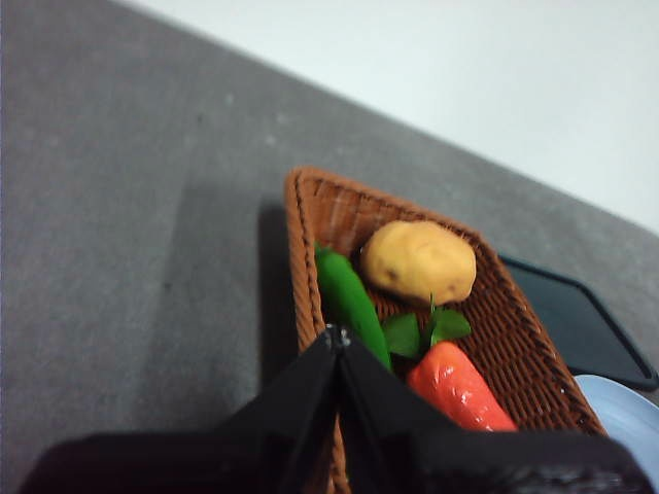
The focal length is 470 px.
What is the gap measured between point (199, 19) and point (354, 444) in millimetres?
693

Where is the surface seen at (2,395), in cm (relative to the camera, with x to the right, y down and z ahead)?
(-14.5, 6.4, 20.2)

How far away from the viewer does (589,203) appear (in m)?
0.987

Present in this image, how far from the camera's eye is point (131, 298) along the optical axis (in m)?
0.271

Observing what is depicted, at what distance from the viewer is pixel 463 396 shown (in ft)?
0.874

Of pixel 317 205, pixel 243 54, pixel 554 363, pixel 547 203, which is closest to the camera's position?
pixel 554 363

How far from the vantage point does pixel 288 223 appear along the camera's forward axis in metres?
0.297

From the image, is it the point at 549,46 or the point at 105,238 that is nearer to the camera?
the point at 105,238

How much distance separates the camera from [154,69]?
506mm

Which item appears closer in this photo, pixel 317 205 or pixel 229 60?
pixel 317 205

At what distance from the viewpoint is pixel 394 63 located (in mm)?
737

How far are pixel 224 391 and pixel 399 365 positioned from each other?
0.365ft

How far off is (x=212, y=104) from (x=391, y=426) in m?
0.490

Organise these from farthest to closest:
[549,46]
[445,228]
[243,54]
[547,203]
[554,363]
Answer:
[547,203] > [549,46] > [243,54] > [445,228] > [554,363]

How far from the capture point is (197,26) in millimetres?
662

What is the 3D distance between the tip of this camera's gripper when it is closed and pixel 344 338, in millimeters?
11

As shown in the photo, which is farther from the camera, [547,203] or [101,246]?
[547,203]

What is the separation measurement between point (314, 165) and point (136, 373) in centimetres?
32.5

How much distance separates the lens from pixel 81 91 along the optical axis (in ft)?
1.335

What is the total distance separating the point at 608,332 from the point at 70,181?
1.828 ft

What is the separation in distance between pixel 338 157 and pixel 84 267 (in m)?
0.344

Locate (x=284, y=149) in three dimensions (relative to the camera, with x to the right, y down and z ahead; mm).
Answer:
(-57, -107, 509)

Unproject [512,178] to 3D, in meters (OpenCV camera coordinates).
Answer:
(0.320, -0.126, 0.858)

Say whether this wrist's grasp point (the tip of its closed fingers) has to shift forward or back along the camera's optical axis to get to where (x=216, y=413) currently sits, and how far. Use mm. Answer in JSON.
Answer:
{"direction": "forward", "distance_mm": 110}

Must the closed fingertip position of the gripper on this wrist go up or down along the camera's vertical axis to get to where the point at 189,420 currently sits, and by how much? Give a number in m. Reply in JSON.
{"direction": "down", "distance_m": 0.059}

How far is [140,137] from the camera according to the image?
396 mm

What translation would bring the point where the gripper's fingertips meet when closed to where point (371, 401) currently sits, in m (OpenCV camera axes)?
(0.006, 0.002, -0.044)
